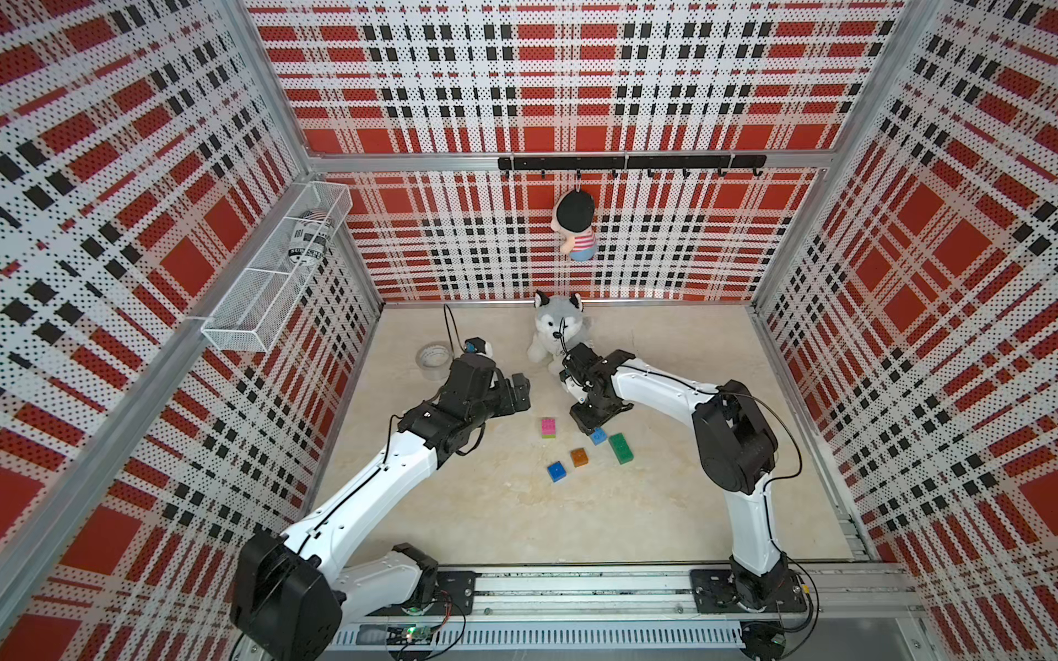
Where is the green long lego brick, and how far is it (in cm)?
(619, 445), 93.0 cm
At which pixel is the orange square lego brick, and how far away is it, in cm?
(578, 456), 91.2 cm
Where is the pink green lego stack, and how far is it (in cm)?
(549, 428), 94.1 cm
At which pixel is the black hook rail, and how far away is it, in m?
(648, 163), 0.898 m
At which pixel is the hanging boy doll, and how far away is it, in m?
(573, 216), 0.949 m
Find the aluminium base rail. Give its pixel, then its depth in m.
(677, 594), 0.761 m
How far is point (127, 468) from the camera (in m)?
0.540
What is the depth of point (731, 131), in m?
0.886
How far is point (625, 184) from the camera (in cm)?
98.8
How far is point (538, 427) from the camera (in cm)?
96.1
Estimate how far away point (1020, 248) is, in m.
0.577
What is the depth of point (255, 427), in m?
0.773
